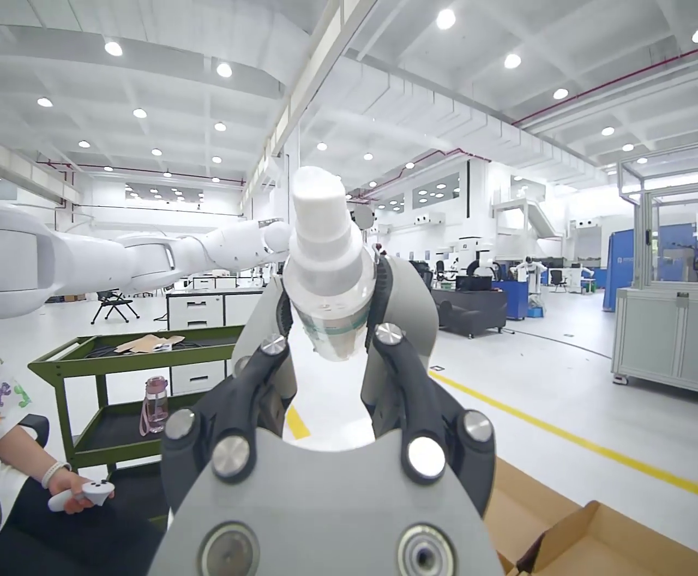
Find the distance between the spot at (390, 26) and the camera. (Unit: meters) I'd say 2.904 meters.
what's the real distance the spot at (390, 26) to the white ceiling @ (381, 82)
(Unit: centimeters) That's roughly 58.6 centimeters.
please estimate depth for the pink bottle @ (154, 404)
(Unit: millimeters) 1011 millimeters from the camera.
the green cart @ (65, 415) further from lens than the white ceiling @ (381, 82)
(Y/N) N
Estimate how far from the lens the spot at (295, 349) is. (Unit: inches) Close to 122.5 inches.
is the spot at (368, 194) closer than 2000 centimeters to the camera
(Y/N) Y
